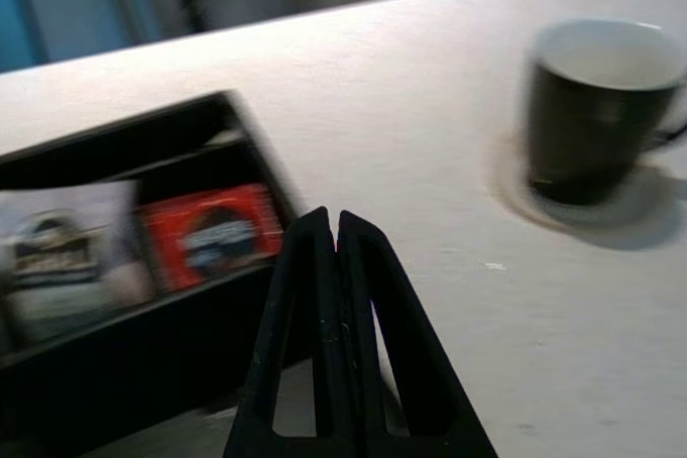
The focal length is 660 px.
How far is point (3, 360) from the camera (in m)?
0.301
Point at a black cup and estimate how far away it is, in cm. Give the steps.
Position in the image: (610, 69)
Endpoints: (618, 184), (630, 22)
Apparent span = sqrt((630 - 618)**2 + (184 - 22)**2) = 162 px
Physical span ~ 10.5 cm
Depth = focal length * physical span / apparent span = 660 * 10.5 / 162 = 42.8 cm
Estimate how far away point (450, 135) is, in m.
0.522
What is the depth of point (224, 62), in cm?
60.3
